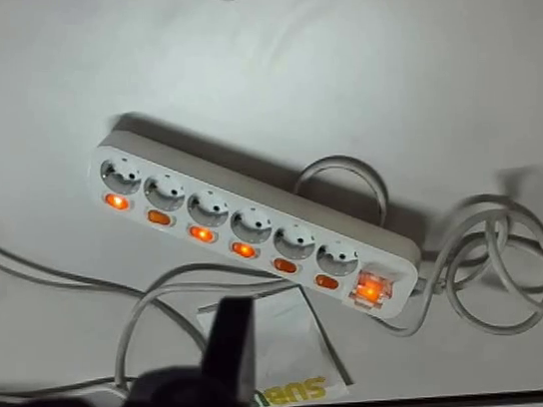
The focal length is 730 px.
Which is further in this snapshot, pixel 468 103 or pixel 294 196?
pixel 294 196

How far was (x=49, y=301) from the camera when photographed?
83.1 cm

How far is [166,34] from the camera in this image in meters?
0.638

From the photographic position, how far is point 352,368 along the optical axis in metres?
0.804

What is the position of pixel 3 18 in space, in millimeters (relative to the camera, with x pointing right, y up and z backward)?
(-229, 159, -658)

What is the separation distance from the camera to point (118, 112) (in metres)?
0.688

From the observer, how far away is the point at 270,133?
2.193ft

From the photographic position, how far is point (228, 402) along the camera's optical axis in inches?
4.46

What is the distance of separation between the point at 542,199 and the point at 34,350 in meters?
0.599

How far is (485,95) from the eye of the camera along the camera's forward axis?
611mm

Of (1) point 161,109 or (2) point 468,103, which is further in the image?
(1) point 161,109

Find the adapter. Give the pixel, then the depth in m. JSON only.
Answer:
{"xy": [256, 220], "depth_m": 0.681}

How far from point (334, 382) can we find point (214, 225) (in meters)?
0.255

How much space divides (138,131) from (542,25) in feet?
1.196

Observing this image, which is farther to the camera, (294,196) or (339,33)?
(294,196)

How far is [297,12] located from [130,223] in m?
0.284

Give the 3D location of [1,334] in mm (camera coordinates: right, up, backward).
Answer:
(-315, -155, -872)

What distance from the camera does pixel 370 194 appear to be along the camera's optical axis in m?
0.679
